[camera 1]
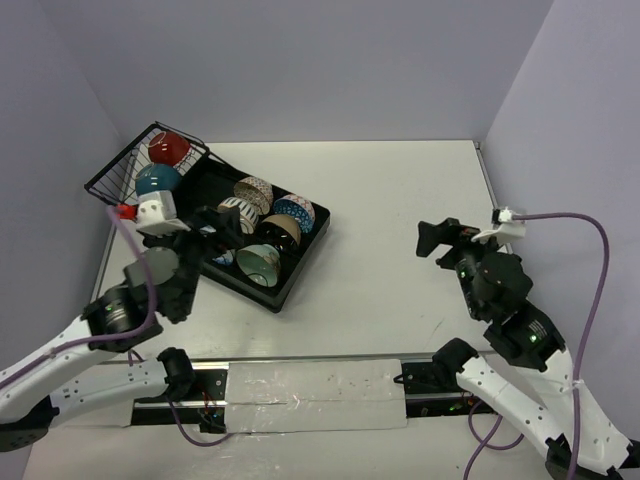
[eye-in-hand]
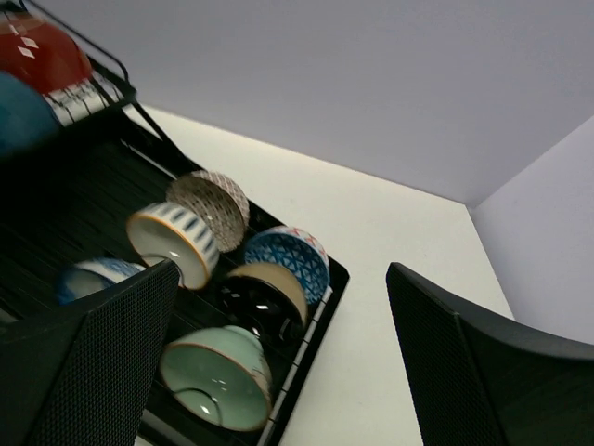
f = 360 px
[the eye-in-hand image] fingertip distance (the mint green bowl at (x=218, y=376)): 28.4 cm
